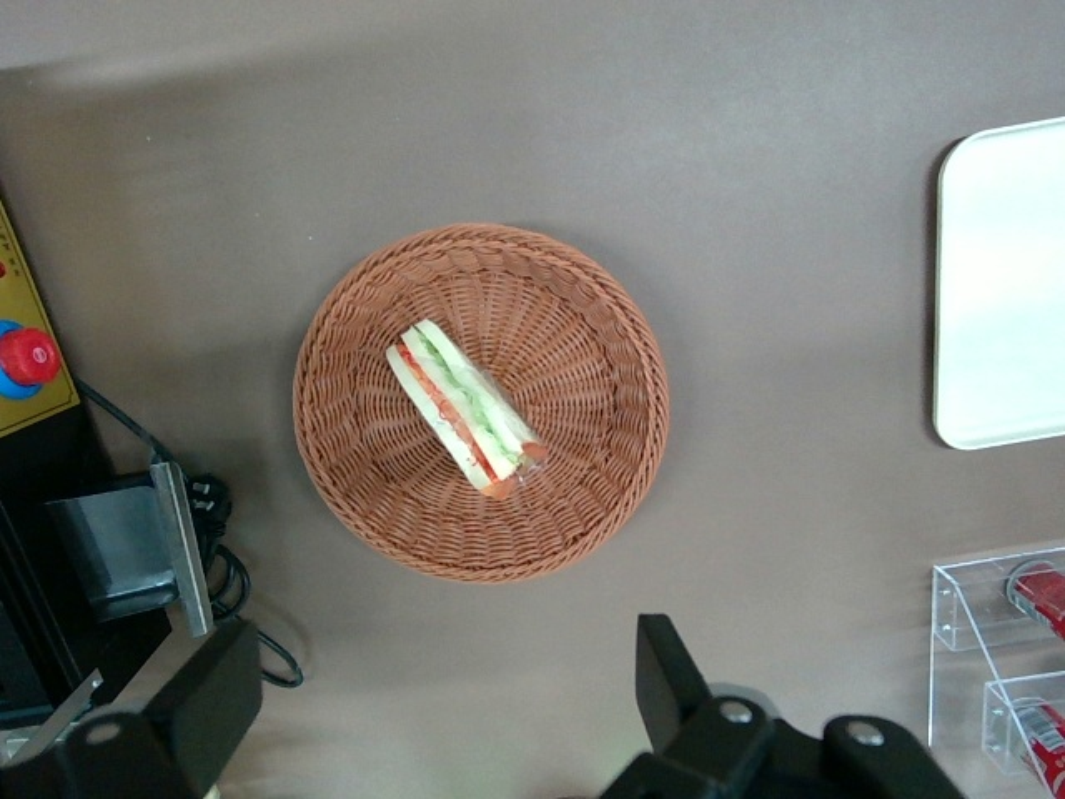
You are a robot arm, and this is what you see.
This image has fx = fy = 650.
<question>Hey, how wide's the basket at pixel <341, 468>?
a: 13.4 centimeters
b: 28.9 centimeters
c: 62.5 centimeters
d: 6.2 centimeters</question>
<answer>b</answer>
